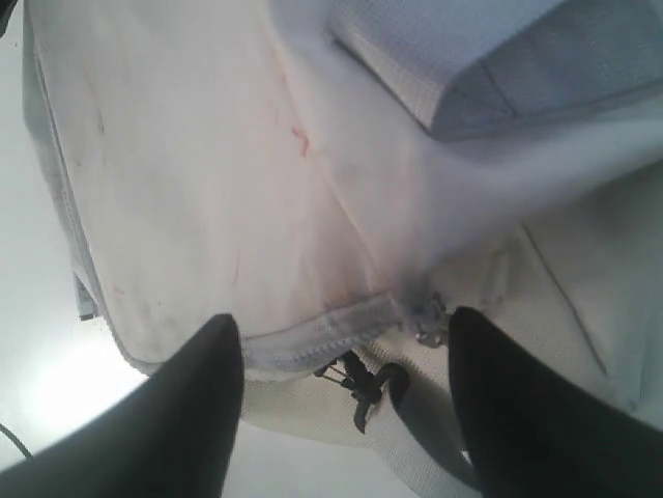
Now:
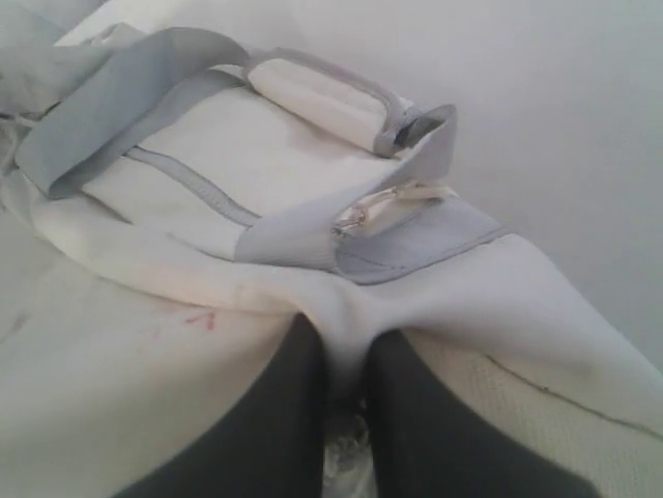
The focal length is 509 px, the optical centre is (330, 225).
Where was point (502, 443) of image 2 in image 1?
on the gripper
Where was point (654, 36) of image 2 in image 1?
out of view
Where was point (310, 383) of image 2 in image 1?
on the gripper
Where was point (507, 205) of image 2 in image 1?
out of view
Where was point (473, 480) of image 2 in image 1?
on the gripper
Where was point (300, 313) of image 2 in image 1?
moved
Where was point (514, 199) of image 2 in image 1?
out of view
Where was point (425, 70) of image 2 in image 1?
out of view
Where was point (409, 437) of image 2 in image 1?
on the gripper
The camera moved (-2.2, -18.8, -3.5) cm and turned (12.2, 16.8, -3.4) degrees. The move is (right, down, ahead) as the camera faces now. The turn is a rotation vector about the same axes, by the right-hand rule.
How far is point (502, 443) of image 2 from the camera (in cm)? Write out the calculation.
Same point in image 1: it moves with the camera, so can't triangulate
Estimated depth: about 6.7 cm
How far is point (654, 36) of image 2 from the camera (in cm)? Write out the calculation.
Same point in image 1: out of view, so can't triangulate
Estimated depth: about 28.5 cm
